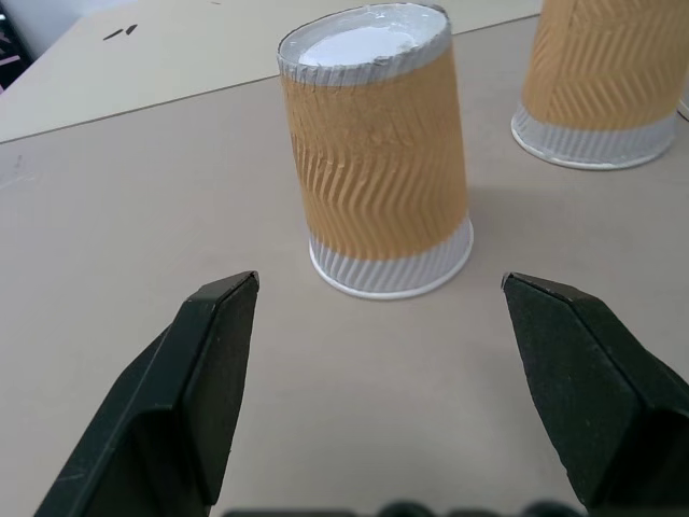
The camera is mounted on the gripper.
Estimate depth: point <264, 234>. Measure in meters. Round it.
0.22
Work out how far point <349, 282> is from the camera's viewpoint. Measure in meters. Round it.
0.18
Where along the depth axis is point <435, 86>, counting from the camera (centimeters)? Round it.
14
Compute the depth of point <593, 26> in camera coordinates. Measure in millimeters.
168
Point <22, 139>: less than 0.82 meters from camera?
Yes.
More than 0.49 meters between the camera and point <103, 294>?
No.
